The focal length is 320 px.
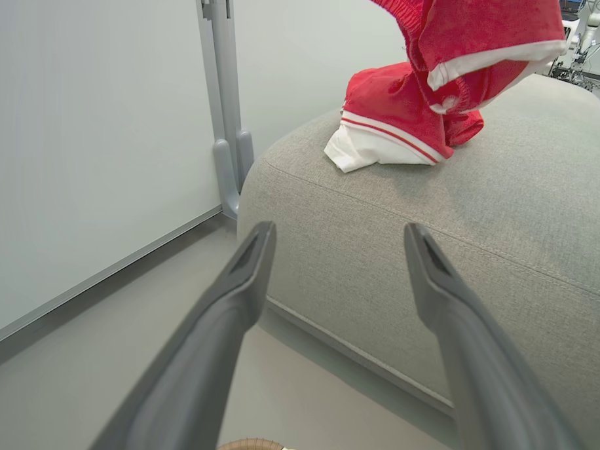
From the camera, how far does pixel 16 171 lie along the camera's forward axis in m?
0.446

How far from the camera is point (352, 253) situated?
37.0cm

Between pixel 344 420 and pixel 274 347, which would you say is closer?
pixel 344 420

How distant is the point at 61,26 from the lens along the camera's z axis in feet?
1.369

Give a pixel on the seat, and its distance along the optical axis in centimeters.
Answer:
(501,218), 31.5 centimeters

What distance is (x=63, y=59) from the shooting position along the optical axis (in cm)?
43.6

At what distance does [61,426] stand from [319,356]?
1.271 ft

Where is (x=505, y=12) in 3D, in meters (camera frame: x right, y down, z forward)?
(0.156, -0.163, 0.218)

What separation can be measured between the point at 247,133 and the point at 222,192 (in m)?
0.150

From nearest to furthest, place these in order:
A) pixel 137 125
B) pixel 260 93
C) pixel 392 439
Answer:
pixel 392 439 → pixel 137 125 → pixel 260 93

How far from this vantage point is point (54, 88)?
0.441 meters

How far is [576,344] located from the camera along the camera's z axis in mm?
270

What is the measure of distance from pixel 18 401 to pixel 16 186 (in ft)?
1.054

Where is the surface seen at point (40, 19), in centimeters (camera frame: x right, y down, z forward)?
(-32.4, -25.6, 39.7)

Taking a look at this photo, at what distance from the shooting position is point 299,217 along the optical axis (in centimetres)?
40.3

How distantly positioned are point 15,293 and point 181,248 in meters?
0.312

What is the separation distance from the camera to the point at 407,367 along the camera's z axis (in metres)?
0.399

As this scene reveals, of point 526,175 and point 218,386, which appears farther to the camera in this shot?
point 526,175
